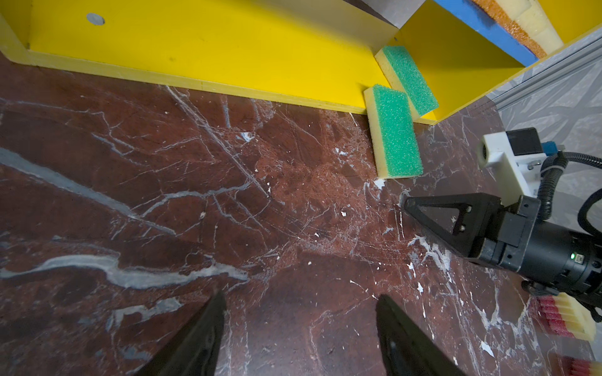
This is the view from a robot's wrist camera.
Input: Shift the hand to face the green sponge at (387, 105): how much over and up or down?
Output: Move the gripper 4.7 inches to the right and 2.1 inches up.
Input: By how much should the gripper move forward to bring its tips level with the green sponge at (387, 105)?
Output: Approximately 9.1 inches.
